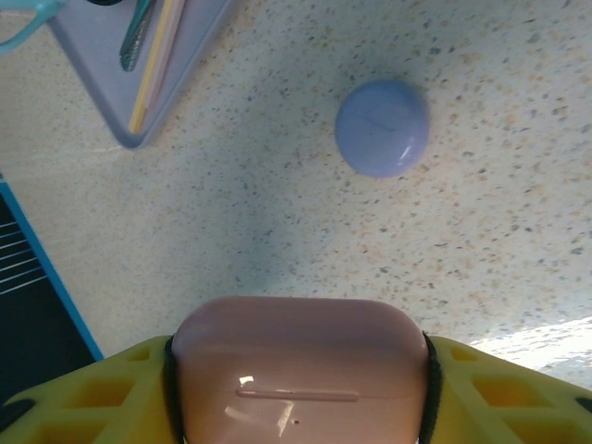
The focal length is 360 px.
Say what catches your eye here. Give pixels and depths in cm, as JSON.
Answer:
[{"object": "closed lilac case", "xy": [381, 127], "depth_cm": 17.7}, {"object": "closed salmon-pink charging case", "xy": [298, 369], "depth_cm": 7.3}]

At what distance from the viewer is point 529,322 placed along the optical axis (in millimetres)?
184

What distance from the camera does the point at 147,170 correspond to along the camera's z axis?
0.339 metres

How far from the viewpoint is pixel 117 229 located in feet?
1.341

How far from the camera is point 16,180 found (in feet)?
1.813

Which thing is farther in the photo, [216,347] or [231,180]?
[231,180]

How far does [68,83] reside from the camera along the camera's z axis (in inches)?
14.75

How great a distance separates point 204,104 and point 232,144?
3.8 cm

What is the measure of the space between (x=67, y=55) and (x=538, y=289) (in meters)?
0.417

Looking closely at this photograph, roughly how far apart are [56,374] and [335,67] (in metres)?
0.649

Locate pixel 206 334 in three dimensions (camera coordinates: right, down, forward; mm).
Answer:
(-19, 23, 77)

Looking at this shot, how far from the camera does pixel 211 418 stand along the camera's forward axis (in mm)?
77

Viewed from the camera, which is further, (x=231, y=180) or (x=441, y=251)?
(x=231, y=180)

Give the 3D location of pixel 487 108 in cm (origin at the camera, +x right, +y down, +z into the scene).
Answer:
(8.8, -5.4, 16.6)

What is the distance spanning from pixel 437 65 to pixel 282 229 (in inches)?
5.66

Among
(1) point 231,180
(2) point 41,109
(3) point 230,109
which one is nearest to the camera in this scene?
(3) point 230,109

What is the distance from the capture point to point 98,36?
31.2cm

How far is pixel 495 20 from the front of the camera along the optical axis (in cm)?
15.5
